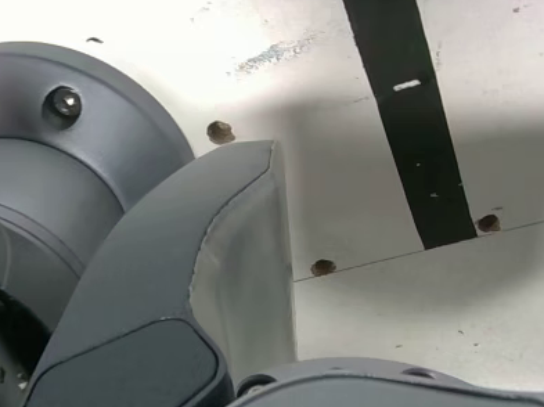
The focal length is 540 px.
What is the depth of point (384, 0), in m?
0.156
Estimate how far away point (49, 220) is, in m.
0.145
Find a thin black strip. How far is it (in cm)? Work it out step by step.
Pixel: (392, 58)
Edges: (361, 58), (426, 37)
Size in the image = √((426 - 361)² + (58 - 37)²) = 68 px
Real size ≈ 2.0 cm
Distance = focal length × real size / size in the image = 540 × 2.0 / 68 = 15.9 cm
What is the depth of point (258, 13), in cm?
16.0
